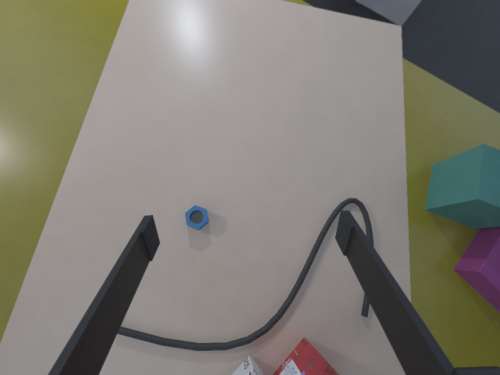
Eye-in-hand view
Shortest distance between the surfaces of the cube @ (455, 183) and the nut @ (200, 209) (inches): 9
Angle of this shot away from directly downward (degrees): 16
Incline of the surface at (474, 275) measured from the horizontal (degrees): 90
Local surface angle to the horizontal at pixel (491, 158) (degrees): 0
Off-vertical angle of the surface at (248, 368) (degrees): 1
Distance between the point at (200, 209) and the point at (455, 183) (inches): 9
